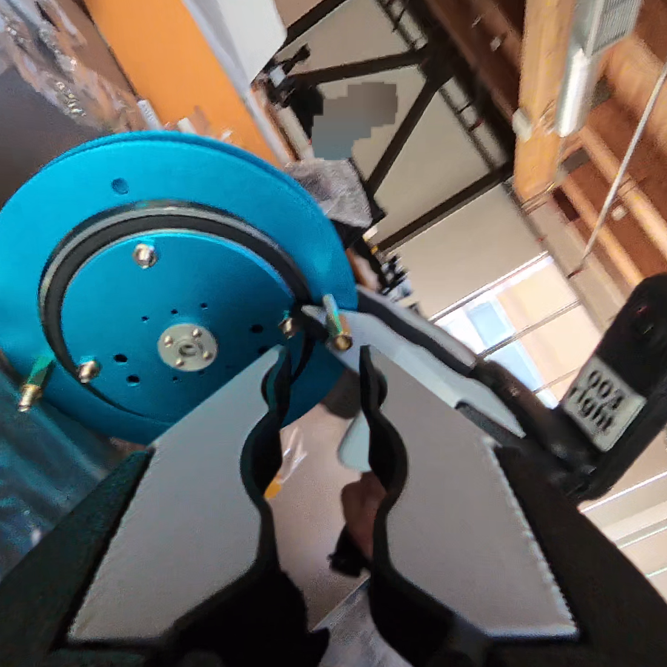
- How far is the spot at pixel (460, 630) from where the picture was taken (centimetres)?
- approximately 6.0cm
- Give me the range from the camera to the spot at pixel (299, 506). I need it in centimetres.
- approximately 32.3cm
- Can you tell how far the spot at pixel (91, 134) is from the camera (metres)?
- approximately 0.357m
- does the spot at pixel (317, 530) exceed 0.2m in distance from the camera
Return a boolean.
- true
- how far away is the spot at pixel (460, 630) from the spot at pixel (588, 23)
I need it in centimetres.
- approximately 431.6cm
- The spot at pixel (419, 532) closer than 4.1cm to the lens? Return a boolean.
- false
